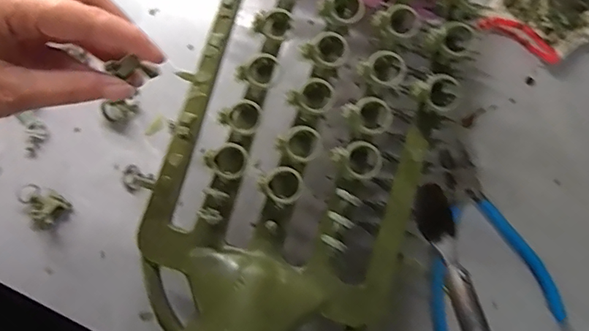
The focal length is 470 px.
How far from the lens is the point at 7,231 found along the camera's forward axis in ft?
1.254

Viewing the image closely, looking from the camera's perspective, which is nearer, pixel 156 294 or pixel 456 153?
pixel 156 294

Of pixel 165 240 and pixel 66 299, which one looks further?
pixel 66 299

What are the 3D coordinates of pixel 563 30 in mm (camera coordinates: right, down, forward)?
(243, -122, 425)

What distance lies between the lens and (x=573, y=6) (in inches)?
17.18

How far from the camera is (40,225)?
0.379 metres

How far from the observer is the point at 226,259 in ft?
1.040

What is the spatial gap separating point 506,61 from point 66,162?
39.4 centimetres

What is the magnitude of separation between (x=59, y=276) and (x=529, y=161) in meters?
0.397

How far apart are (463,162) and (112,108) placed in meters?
0.299

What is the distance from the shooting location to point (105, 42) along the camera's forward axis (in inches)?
10.63

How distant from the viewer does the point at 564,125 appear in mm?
416

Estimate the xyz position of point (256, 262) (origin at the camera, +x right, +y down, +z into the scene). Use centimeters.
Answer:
(-2.6, 6.5, 32.0)

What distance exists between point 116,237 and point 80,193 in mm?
48

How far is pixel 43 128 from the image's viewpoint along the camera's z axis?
40.1 cm

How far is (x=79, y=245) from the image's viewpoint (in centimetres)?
37.9

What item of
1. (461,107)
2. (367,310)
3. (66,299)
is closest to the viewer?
(367,310)

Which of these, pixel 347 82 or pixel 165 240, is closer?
pixel 165 240

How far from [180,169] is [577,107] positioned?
0.347 metres

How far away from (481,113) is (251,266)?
9.57 inches

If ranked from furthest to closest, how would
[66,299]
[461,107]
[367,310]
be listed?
1. [461,107]
2. [66,299]
3. [367,310]

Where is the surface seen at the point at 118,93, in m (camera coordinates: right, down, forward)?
(-0.105, -0.042, 0.279)

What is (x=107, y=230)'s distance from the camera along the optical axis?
38.1 cm
